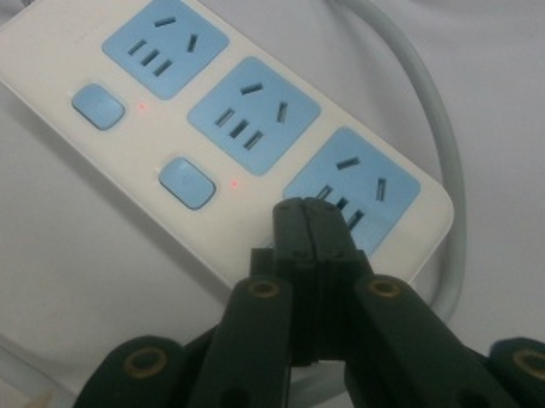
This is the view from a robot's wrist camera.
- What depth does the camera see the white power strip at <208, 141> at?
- 12.3cm.
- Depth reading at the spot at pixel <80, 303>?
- 13.6cm.
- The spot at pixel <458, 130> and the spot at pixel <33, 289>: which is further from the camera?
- The spot at pixel <458, 130>.
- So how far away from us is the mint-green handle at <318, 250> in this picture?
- I can't find the mint-green handle in this picture.
